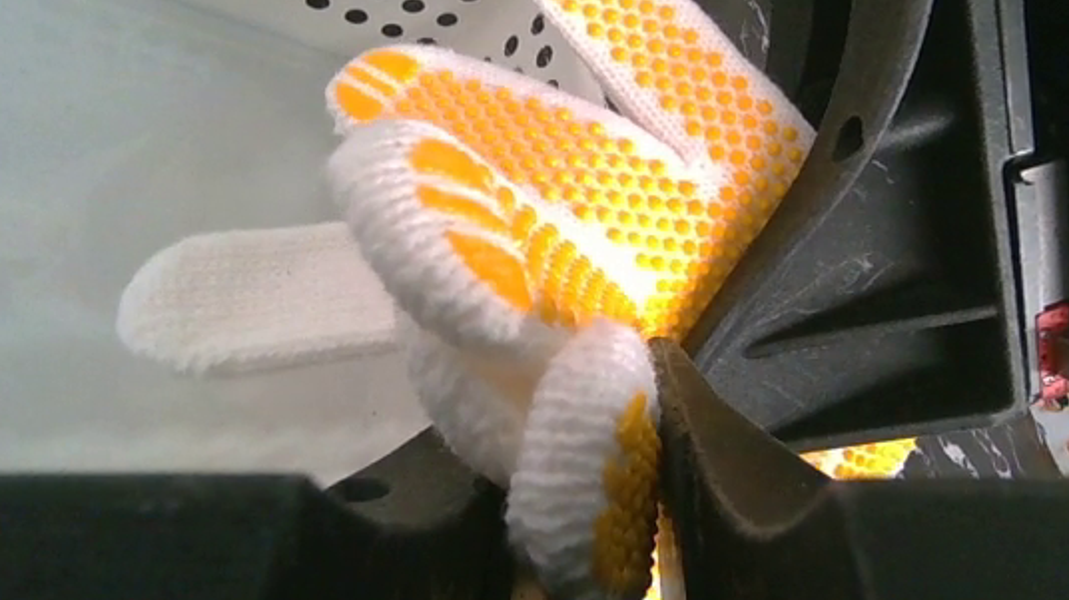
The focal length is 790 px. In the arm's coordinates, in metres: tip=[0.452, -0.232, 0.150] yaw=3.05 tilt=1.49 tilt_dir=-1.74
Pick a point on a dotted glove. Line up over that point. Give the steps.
Dotted glove: pixel (565, 208)
Going straight down, the gripper lands at: (307, 497)
Gap right in the image ≈ -0.020 m, after correcting for the viewing angle (in raw pixels, the point is right of the landing spot)
Gap up in the image ≈ 0.018 m
Image right, in the arm's axes = (cos(yaw), sin(yaw)) = (cos(3.05), sin(3.05)) = (-0.996, 0.091)
Image up, in the arm's axes = (-sin(yaw), cos(yaw)) = (-0.091, -0.996)
Move = gap right × image right + gap up × image up = -0.020 × (-0.996, 0.091) + 0.018 × (-0.091, -0.996) = (0.018, -0.020) m
Goal = tip + move = (0.452, -0.232) + (0.018, -0.020) = (0.470, -0.252) m
Distance to move = √(0.018² + (-0.020)²) = 0.027 m
Already lined up (within 0.02 m)? 0.027 ≥ 0.02, so no
